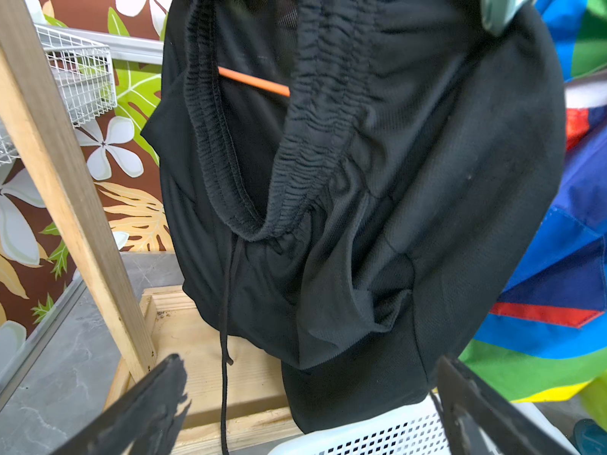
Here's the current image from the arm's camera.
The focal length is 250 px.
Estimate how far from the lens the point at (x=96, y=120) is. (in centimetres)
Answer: Maybe 47.2 centimetres.
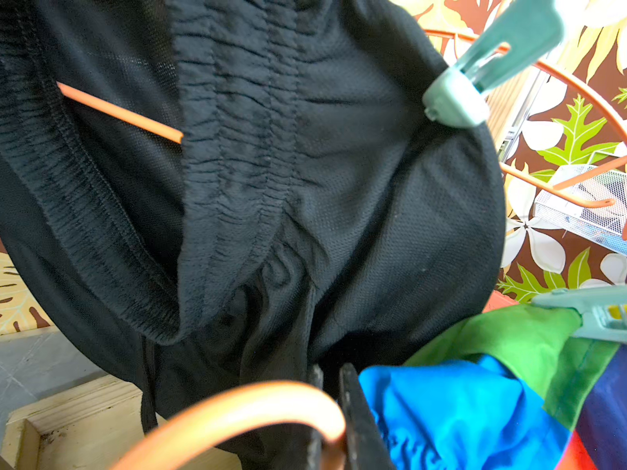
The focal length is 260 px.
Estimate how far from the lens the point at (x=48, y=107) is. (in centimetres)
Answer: Maybe 16.2 centimetres.
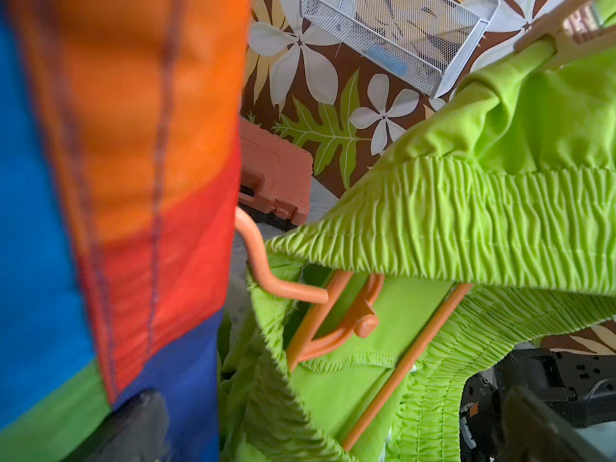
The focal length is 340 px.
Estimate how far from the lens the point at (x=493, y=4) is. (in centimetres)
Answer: Maybe 51.4 centimetres.
